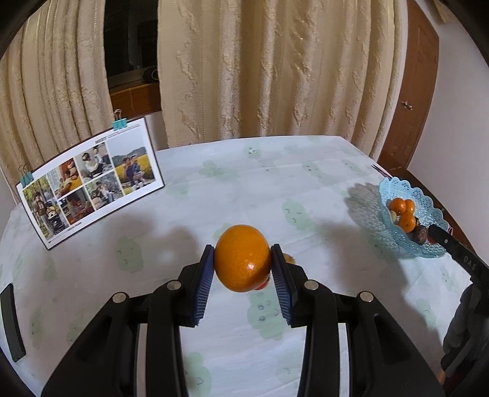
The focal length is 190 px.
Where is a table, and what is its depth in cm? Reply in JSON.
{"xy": [232, 189], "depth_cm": 35.1}
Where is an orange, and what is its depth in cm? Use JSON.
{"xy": [242, 258], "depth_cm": 10.5}
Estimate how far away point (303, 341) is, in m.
0.163
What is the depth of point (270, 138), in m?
0.482
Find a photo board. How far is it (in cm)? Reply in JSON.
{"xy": [88, 180], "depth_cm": 24.6}
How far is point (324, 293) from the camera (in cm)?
7.0
